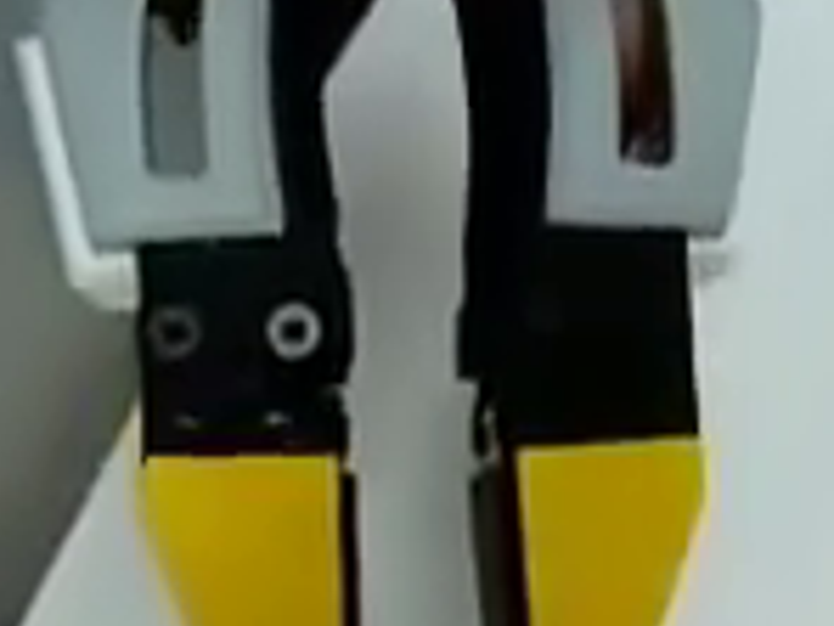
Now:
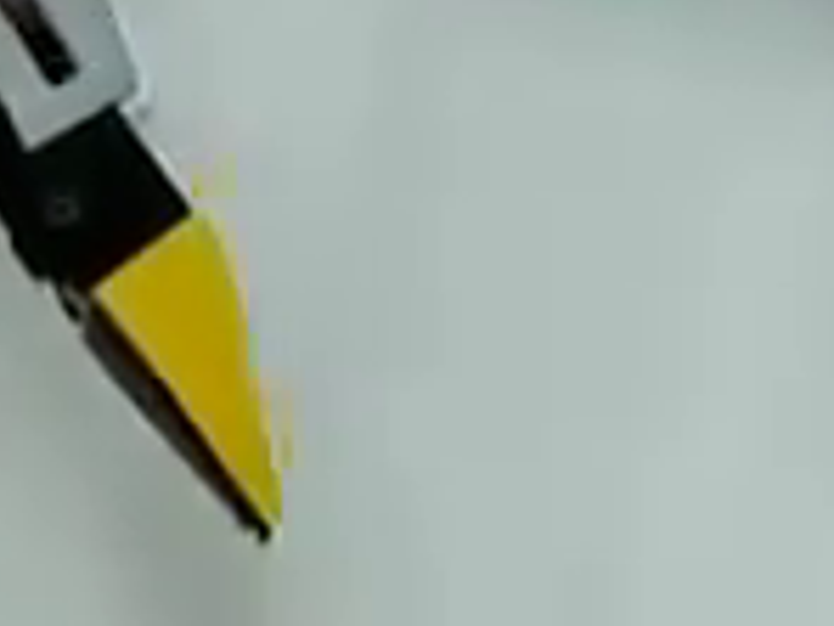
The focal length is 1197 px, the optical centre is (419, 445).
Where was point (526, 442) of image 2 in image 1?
out of view
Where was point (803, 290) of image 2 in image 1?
out of view
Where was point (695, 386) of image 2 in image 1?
out of view
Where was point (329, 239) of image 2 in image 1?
out of view
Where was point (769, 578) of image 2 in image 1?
out of view
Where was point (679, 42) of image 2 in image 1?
out of view
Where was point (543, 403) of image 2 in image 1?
out of view
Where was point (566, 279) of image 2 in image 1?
out of view
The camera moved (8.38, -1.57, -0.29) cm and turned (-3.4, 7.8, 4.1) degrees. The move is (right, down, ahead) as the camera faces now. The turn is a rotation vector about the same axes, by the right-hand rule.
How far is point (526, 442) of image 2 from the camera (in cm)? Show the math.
Match in image 1: out of view, so can't triangulate
Depth by eye ~ 25.6 cm
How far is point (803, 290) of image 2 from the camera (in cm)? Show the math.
Match in image 1: out of view, so can't triangulate
Depth by eye ~ 27.7 cm
